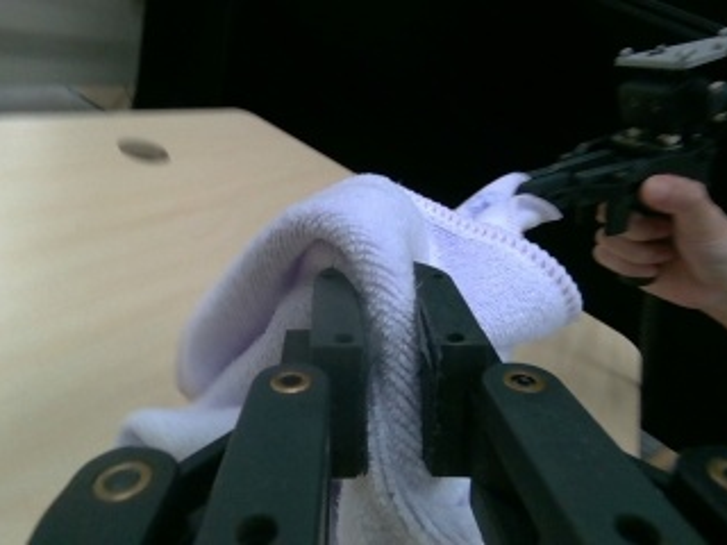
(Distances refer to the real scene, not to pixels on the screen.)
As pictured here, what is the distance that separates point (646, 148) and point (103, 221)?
0.38 m

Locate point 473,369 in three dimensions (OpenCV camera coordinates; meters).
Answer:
(0.017, 0.015, 0.076)

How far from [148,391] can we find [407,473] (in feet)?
0.69

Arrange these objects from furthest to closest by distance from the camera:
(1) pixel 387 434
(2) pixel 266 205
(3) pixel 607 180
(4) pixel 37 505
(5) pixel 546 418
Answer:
(2) pixel 266 205 > (3) pixel 607 180 > (4) pixel 37 505 > (1) pixel 387 434 > (5) pixel 546 418

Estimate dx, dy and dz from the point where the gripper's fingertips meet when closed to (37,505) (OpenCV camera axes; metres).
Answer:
(-0.135, 0.088, 0.078)

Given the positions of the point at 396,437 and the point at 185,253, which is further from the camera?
the point at 185,253

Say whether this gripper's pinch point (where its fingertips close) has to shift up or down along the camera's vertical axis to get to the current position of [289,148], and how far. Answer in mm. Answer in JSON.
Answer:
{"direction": "up", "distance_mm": 170}

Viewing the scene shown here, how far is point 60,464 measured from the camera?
0.21 meters

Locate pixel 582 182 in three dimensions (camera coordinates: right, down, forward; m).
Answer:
(0.136, -0.056, 0.314)

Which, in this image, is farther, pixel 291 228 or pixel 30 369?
pixel 30 369

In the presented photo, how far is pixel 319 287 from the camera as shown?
0.10 metres

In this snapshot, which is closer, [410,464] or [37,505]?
[410,464]

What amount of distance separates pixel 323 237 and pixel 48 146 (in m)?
0.41

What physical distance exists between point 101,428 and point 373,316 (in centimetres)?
19.7

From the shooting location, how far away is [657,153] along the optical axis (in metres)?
0.32

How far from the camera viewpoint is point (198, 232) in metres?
0.39

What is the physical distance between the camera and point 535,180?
1.044ft

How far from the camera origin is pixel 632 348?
59.6 cm

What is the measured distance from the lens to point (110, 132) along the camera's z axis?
46.6cm

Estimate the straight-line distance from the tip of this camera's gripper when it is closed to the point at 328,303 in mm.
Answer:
26

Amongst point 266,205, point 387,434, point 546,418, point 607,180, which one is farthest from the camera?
point 266,205

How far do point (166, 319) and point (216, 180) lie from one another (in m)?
0.22

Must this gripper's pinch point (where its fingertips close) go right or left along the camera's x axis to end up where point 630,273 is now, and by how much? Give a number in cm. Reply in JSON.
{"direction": "right", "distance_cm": 18.6}

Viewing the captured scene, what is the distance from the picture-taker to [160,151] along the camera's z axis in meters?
0.48

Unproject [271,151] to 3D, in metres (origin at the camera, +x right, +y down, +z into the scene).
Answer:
(-0.115, -0.151, 0.608)

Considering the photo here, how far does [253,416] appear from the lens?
6.2 cm
